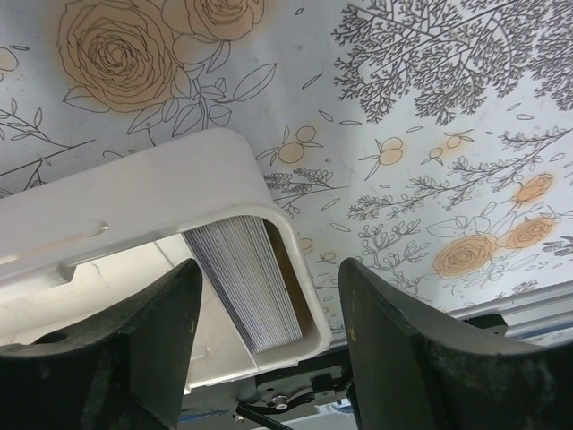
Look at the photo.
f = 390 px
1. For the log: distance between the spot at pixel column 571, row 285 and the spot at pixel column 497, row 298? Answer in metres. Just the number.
0.059
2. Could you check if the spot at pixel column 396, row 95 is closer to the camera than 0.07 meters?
No
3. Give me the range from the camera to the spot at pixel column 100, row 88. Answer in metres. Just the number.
0.139
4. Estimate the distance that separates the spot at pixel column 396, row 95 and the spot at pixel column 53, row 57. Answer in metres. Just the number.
0.130
